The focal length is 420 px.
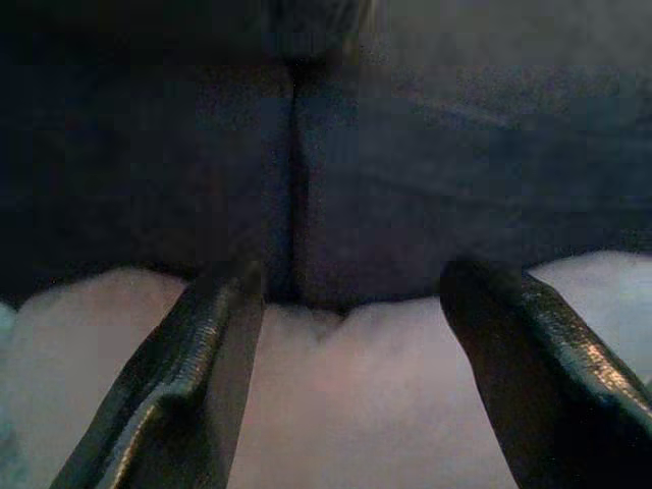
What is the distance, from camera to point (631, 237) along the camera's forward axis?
27.3 cm

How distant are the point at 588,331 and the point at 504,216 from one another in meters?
0.191

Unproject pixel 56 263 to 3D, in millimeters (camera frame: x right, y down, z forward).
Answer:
(-169, 12, 255)

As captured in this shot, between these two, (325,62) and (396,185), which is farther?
(396,185)

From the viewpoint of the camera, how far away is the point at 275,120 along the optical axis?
19.9 centimetres

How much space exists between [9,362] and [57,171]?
0.408ft

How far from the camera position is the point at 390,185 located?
0.219 metres

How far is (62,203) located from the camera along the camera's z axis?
215mm

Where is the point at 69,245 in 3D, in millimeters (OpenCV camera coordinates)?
(-153, 1, 243)

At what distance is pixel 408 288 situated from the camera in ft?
0.898

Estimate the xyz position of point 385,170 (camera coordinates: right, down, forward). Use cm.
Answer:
(3.0, -3.8, 21.4)

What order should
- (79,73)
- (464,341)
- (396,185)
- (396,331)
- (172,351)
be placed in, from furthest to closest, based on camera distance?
(396,331)
(396,185)
(79,73)
(464,341)
(172,351)

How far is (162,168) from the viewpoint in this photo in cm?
20.4

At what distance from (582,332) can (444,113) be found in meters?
0.161

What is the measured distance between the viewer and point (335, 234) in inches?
9.44

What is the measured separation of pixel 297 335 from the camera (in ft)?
0.823

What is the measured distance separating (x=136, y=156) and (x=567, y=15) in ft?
0.775

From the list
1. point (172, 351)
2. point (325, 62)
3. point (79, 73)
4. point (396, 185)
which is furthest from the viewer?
point (396, 185)

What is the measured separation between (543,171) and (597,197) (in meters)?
0.046

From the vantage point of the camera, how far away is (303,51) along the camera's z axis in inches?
5.83

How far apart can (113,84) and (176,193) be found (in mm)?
65

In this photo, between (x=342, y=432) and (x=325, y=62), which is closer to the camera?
(x=325, y=62)

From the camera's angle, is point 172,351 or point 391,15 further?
point 391,15
